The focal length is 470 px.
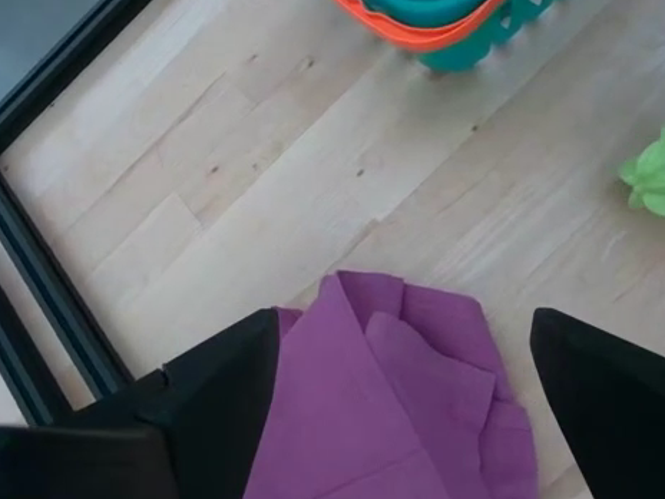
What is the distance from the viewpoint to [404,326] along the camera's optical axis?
0.25 metres

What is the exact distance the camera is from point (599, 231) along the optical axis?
275mm

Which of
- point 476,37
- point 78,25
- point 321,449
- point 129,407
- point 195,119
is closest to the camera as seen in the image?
point 129,407

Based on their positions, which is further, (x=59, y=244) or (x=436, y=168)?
(x=59, y=244)

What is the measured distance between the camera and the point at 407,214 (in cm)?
31.5

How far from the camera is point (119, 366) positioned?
1.157 ft

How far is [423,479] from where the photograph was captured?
222 millimetres

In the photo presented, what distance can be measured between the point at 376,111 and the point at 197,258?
17.3 cm

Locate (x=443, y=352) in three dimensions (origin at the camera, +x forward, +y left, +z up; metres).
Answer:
(0.272, -0.067, -0.061)

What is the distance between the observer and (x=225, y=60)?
1.272 ft

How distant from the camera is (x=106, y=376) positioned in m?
0.34

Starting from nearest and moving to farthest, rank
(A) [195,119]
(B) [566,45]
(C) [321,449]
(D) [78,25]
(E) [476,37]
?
(C) [321,449] < (E) [476,37] < (B) [566,45] < (A) [195,119] < (D) [78,25]

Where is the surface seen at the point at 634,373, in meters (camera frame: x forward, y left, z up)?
(0.068, -0.047, -0.019)

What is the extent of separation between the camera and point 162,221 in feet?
1.23

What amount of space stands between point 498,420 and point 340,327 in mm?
108

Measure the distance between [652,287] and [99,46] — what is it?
0.48 meters

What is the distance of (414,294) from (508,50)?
184 mm

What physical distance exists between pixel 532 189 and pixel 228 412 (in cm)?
26.7

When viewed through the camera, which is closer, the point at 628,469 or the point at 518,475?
the point at 628,469

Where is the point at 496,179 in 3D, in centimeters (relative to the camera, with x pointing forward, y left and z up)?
(30.1, -10.9, 4.6)

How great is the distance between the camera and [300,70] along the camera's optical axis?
0.36 meters

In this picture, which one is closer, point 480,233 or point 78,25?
point 480,233

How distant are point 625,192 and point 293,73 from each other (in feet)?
0.83
